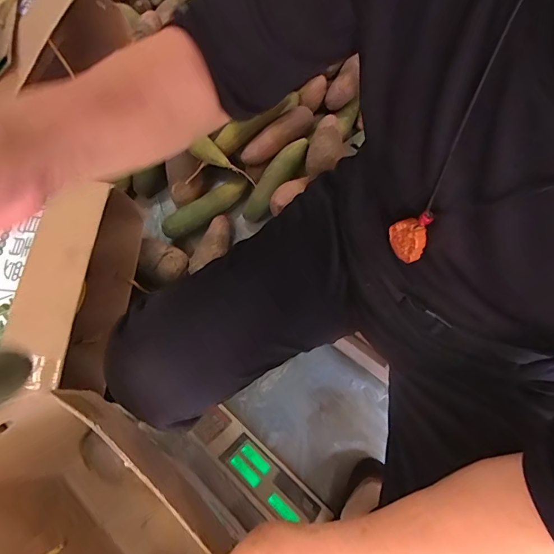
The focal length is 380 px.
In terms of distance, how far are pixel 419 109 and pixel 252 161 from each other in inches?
24.16

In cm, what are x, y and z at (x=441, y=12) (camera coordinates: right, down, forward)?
(8.6, -13.9, 20.1)

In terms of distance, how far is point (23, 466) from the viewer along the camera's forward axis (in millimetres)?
477

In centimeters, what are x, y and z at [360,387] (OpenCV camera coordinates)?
(16.0, 21.0, 72.9)

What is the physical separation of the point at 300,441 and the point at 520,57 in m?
0.66

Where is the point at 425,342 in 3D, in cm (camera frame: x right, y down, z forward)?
(14.8, 6.5, 38.0)

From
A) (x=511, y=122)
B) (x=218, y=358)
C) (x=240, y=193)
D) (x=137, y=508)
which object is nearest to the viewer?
(x=511, y=122)

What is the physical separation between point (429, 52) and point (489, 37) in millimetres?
37

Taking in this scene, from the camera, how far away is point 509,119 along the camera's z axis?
197 millimetres

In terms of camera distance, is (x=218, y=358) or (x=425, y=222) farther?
(x=218, y=358)

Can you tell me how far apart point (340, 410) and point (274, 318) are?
406 mm

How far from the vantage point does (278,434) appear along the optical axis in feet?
2.29

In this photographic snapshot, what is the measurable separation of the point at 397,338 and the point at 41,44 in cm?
76.4

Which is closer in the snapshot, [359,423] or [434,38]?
[434,38]

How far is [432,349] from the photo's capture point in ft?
1.25

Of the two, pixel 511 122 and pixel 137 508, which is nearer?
pixel 511 122

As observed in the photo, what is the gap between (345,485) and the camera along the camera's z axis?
669 millimetres

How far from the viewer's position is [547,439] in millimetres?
264

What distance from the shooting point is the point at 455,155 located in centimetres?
23.2

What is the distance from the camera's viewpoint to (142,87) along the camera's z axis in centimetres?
25.3

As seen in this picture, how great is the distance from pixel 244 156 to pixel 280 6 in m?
0.56

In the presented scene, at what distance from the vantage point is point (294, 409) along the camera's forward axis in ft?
2.36

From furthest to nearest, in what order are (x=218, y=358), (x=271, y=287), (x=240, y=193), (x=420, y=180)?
1. (x=240, y=193)
2. (x=271, y=287)
3. (x=218, y=358)
4. (x=420, y=180)
